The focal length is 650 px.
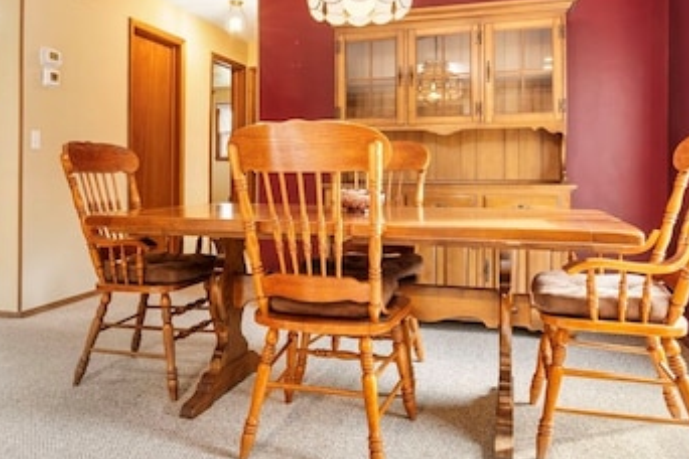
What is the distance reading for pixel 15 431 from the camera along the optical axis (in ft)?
6.71

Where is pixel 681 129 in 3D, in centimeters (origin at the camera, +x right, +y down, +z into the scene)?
(178, -53, 360)

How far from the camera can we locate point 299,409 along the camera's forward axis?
2308mm

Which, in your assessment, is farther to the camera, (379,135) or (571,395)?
(571,395)

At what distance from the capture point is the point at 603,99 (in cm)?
399

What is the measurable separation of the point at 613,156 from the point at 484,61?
987 mm

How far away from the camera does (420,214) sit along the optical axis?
7.66 feet

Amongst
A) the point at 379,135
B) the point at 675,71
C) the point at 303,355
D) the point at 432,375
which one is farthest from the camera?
the point at 675,71

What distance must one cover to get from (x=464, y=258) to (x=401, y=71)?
1175 millimetres

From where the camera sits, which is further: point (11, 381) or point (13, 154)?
point (13, 154)

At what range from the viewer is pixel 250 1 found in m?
5.34

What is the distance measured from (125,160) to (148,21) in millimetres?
2765

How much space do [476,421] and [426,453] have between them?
35cm

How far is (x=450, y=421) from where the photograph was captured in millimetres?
2251

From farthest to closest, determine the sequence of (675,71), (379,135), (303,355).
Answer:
(675,71), (303,355), (379,135)

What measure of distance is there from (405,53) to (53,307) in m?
2.72

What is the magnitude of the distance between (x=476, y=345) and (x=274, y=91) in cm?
223

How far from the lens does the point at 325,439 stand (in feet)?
6.73

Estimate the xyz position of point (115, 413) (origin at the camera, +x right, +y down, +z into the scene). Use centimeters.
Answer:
(-81, 65, 223)

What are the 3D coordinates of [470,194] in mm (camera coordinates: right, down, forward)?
(702, -202, 3735)

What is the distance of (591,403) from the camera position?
2462mm

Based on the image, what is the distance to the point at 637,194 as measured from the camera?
13.1 feet

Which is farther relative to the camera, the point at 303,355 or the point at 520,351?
the point at 520,351
